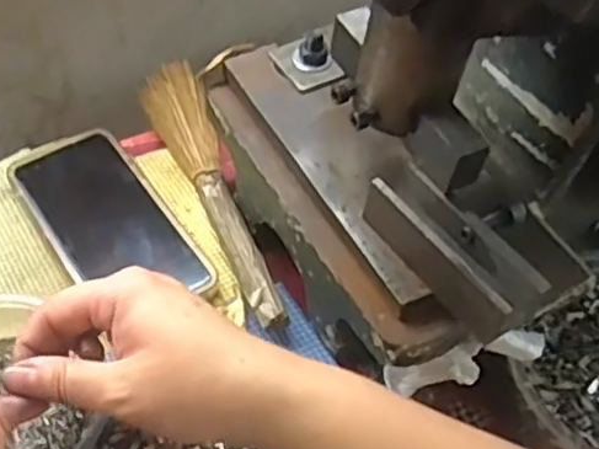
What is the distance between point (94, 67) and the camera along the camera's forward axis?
656 millimetres

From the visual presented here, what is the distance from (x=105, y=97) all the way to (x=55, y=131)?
0.058 meters

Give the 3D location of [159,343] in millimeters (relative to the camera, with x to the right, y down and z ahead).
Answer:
(-56, 47, 288)

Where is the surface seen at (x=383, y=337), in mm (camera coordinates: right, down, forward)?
(40, 56, 371)

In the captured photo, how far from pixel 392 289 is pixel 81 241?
196 mm

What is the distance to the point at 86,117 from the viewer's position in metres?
0.689

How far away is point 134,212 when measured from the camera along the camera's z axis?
46.6 centimetres

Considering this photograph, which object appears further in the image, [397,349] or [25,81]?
[25,81]

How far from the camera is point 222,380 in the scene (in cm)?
28.7

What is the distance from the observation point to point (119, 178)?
0.482m

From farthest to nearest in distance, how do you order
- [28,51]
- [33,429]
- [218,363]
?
[28,51] → [33,429] → [218,363]

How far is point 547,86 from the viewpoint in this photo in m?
0.427

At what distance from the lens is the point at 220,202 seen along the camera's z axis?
47.6 cm

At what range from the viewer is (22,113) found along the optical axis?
0.663 meters

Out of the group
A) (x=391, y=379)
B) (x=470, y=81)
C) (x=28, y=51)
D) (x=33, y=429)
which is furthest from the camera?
(x=28, y=51)

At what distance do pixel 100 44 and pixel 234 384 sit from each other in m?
0.441

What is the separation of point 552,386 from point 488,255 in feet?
0.316

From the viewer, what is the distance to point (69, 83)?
2.157 feet

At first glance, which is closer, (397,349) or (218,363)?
(218,363)

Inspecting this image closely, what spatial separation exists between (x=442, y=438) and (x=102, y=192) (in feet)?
0.887

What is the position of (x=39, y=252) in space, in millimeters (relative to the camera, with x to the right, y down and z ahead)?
(-163, 17, 452)

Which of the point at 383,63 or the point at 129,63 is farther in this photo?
the point at 129,63

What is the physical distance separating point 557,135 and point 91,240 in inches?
10.61
